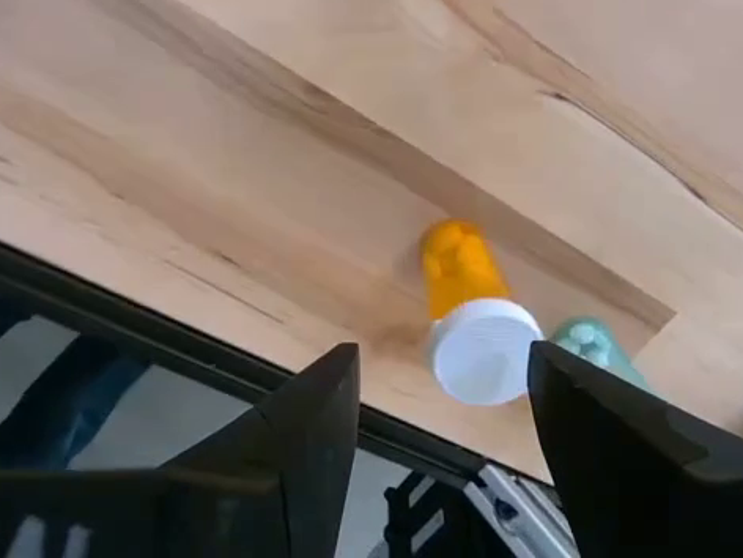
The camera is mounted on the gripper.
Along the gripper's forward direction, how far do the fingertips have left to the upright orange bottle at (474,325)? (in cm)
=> 0.7 cm forward.
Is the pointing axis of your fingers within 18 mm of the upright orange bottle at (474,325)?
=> yes
